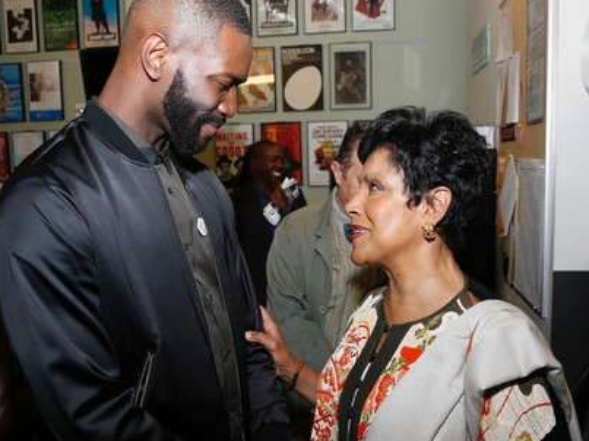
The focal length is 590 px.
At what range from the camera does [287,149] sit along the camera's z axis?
456cm

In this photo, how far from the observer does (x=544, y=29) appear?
82.9 inches

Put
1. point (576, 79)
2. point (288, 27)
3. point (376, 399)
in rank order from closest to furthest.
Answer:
point (376, 399) < point (576, 79) < point (288, 27)

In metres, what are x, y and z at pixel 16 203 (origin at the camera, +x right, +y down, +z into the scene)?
(-0.48, -0.03, 1.03)

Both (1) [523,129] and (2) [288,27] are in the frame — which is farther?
(2) [288,27]

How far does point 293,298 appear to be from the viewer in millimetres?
2087

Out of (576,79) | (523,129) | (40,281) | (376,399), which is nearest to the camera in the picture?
(40,281)

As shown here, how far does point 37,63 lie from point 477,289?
4810mm

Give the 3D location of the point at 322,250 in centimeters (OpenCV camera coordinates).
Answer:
(10, 10, 203)

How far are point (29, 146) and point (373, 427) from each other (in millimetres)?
4834

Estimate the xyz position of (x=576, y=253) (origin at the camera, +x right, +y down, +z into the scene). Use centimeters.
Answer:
(101, 12, 205)

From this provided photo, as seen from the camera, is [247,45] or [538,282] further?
[538,282]

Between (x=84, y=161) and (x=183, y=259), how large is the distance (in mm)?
272

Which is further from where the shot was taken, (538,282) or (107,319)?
(538,282)

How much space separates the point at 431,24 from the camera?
443cm

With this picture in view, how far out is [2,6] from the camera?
5.12m

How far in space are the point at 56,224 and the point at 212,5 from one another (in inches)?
22.0

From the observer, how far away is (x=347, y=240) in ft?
6.62

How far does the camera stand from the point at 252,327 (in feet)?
5.07

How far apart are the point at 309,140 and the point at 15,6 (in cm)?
276

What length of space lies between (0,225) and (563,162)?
5.87 feet

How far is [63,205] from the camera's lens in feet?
3.46

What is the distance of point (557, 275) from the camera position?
2060 mm
